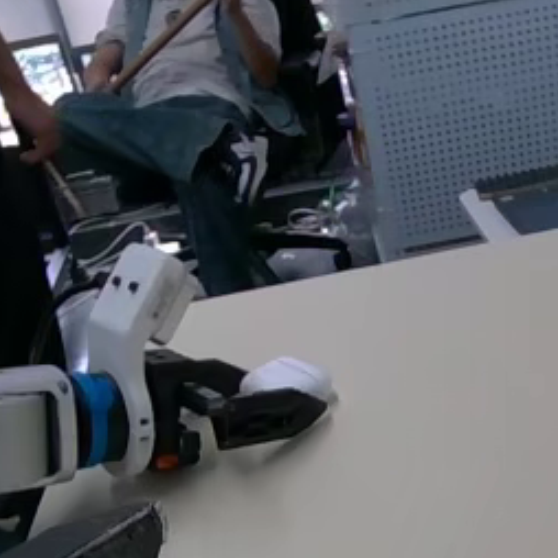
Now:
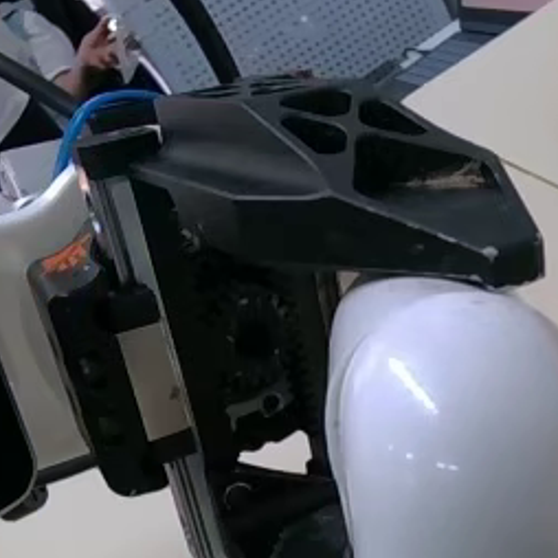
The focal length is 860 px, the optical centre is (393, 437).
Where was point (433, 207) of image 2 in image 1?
moved
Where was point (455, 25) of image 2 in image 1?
out of view
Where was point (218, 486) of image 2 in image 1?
moved
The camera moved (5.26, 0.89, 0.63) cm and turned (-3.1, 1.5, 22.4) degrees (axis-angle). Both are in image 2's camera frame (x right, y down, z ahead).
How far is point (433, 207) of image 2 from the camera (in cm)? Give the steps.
Match in image 1: it moved, so can't triangulate
Estimated depth ≈ 8.3 cm
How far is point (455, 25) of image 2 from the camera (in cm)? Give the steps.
Match in image 1: out of view, so can't triangulate
Estimated depth ≈ 126.4 cm
